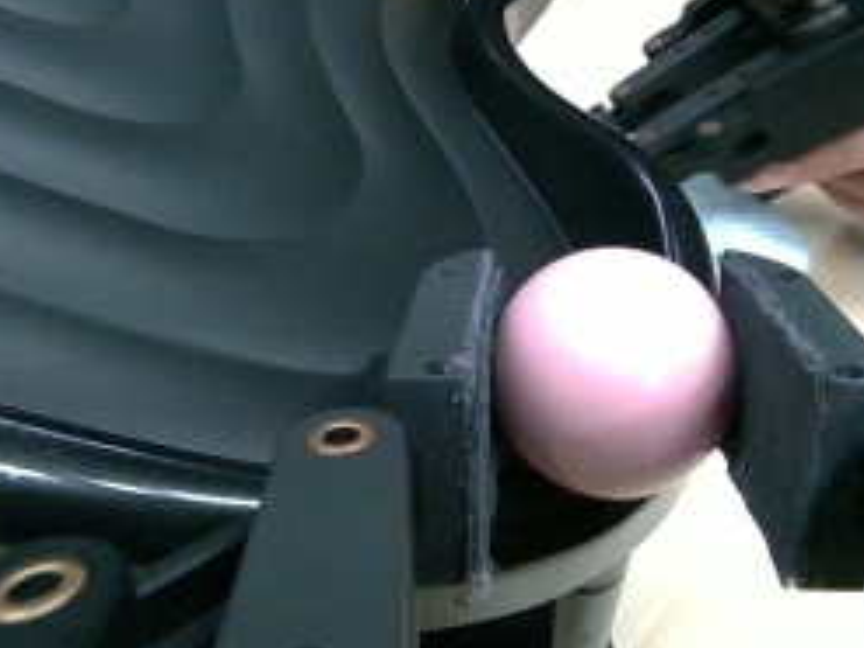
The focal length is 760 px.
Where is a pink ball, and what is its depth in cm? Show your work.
Location: (613, 369)
Endpoints: (613, 250), (613, 499)
Span in the image = 499 - 250 = 249 px
Real span ~ 3.0 cm
Distance from the camera = focal length * real span / span in the image = 760 * 3.0 / 249 = 9.2 cm
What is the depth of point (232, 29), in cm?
17.4
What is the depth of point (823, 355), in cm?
7.5
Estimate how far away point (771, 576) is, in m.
0.212
